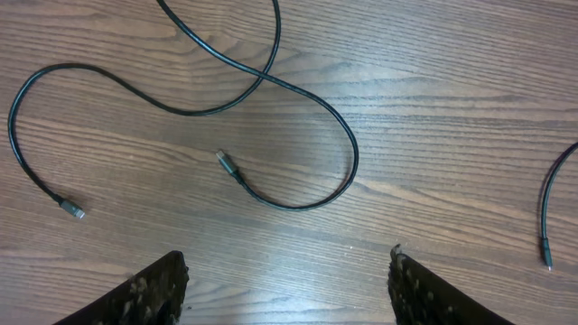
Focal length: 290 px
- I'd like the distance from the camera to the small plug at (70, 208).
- I'd say 0.337 m.
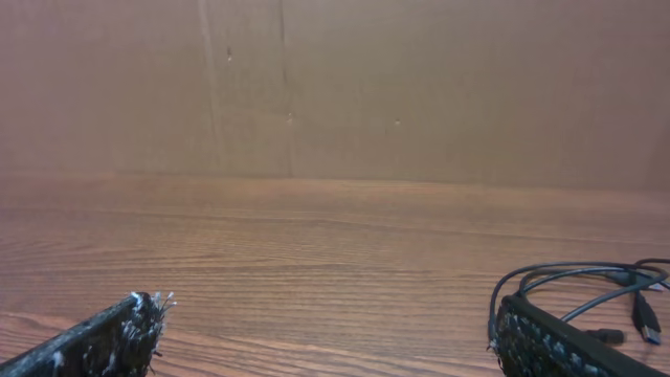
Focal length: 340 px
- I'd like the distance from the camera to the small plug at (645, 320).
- I'd say 0.313 m.
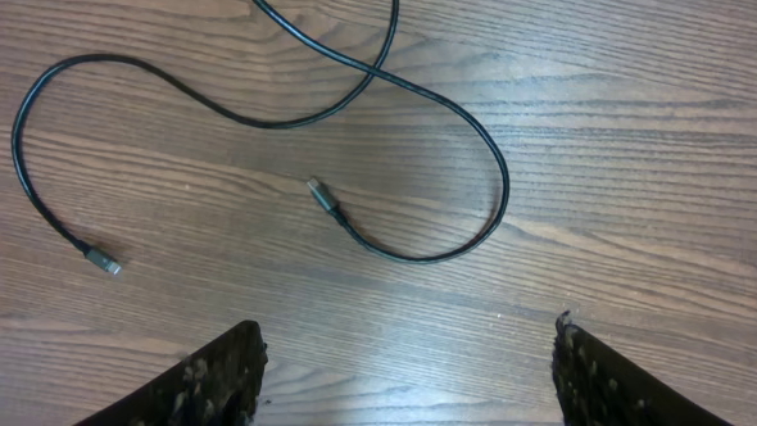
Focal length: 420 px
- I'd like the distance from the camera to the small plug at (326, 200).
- I'd say 0.324 m.
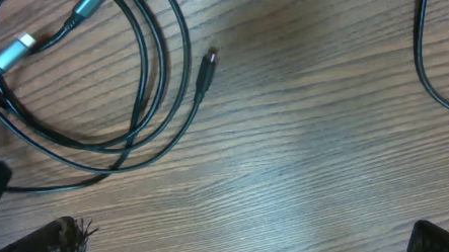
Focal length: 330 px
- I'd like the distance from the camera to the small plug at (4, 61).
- I'd say 0.239 m.
